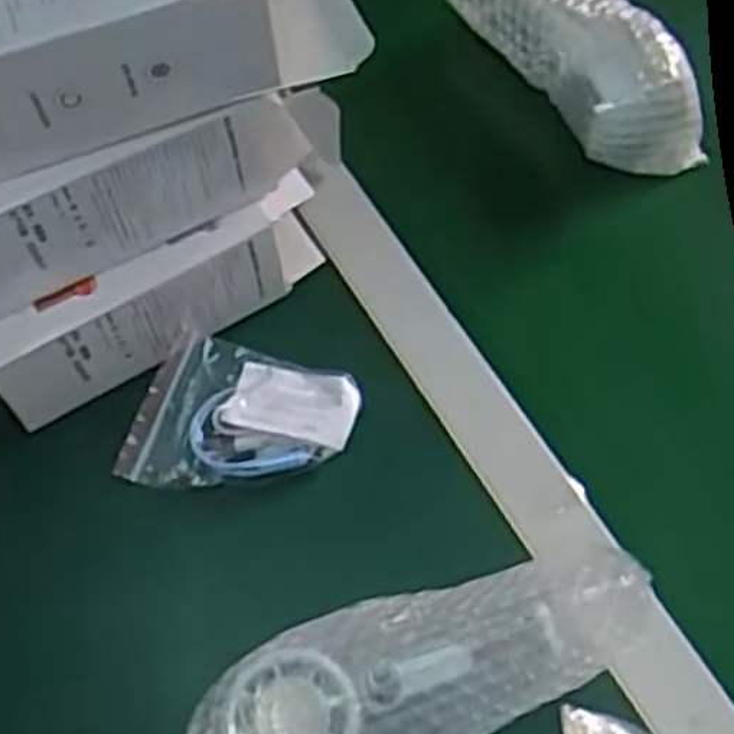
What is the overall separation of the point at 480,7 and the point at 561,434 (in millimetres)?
280

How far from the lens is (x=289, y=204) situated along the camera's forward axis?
0.55 m

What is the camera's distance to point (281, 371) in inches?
22.17

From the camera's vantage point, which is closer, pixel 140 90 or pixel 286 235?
pixel 140 90

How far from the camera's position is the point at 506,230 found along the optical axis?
0.69 m

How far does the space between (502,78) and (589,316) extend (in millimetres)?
166

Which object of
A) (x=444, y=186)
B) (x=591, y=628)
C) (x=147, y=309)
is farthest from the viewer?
(x=444, y=186)

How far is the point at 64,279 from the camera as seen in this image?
0.52 metres

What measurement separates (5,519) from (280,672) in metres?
0.20

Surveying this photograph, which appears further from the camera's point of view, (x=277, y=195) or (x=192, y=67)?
(x=277, y=195)

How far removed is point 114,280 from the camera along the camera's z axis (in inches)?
20.60

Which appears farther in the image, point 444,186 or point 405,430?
point 444,186

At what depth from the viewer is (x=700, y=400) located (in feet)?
2.03

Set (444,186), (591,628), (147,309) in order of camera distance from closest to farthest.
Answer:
(591,628), (147,309), (444,186)

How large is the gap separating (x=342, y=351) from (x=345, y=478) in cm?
7.5

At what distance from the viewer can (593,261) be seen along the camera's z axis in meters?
0.66

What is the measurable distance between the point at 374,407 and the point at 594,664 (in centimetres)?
17.6

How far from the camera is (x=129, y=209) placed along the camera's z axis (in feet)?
1.65

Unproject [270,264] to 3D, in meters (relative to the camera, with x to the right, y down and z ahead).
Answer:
(-0.055, -0.059, 0.584)

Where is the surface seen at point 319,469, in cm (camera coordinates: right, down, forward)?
(-2.5, 5.4, 54.2)

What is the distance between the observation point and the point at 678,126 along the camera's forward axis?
23.60 inches

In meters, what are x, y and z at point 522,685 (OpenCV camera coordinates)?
(0.066, 0.136, 0.438)

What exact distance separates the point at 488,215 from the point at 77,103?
330 mm
